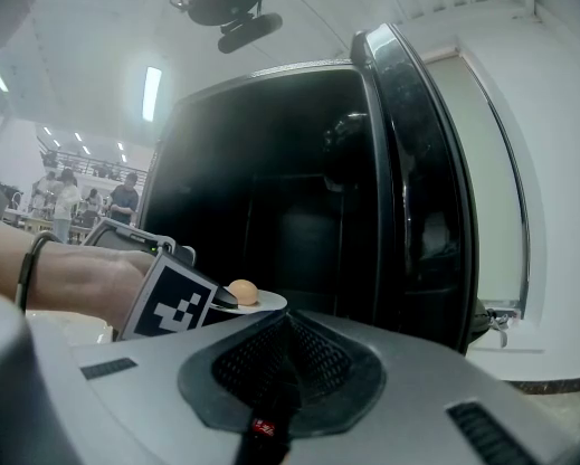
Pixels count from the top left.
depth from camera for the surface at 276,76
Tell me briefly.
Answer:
Somewhere near 18.9 centimetres.
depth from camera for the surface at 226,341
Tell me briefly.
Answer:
Somewhere near 6.3 centimetres.
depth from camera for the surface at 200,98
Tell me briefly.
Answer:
Somewhere near 22.5 centimetres.
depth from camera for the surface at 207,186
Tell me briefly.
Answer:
Somewhere near 33.2 centimetres.
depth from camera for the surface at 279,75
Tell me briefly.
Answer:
Somewhere near 18.8 centimetres.
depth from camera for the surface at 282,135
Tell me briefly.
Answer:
Somewhere near 30.1 centimetres.
